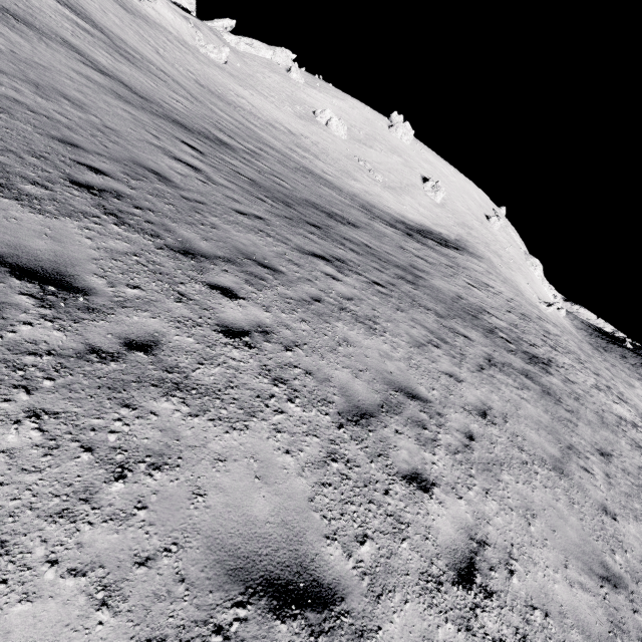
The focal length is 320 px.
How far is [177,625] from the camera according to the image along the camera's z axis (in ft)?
6.81

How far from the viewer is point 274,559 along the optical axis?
8.82 feet

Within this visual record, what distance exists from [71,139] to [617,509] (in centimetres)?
1494

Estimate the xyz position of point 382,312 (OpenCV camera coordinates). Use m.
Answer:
(1.70, -0.23, 8.82)

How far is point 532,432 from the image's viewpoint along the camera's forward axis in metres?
7.96

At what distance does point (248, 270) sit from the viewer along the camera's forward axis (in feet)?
21.5

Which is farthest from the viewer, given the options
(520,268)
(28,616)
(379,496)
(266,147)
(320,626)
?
(520,268)

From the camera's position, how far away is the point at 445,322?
454 inches

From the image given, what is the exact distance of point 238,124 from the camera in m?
29.6

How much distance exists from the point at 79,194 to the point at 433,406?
7.43 m

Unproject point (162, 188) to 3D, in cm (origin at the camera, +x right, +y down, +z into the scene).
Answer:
(-381, -318, 769)

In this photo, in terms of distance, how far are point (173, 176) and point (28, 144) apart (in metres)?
3.31

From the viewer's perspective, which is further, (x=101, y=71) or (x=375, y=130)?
(x=375, y=130)

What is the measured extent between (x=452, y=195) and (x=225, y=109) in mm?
62721

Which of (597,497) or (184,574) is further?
(597,497)

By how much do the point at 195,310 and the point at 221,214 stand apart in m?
4.67

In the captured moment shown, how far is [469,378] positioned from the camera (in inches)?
332

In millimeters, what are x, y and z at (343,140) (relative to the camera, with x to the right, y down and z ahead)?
(4135, -32990, 58812)

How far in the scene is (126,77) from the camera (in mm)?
16609

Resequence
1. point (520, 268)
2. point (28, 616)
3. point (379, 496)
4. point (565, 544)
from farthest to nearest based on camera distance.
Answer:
1. point (520, 268)
2. point (565, 544)
3. point (379, 496)
4. point (28, 616)

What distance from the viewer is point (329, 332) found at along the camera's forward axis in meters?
6.27

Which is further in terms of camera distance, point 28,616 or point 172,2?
point 172,2

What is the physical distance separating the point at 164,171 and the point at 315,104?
224 ft
